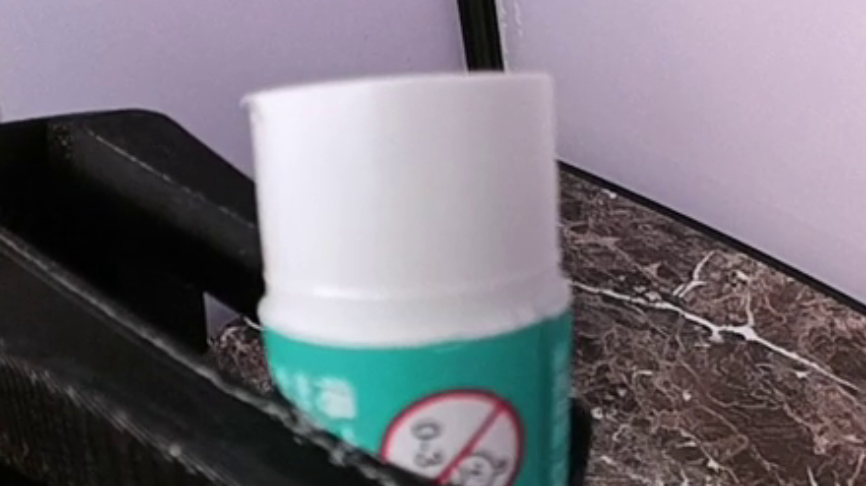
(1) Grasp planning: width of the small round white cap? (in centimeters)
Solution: 1.3
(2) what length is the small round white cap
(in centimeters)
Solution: 2.0
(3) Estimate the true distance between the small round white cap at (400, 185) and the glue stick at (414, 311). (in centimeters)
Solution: 0.8
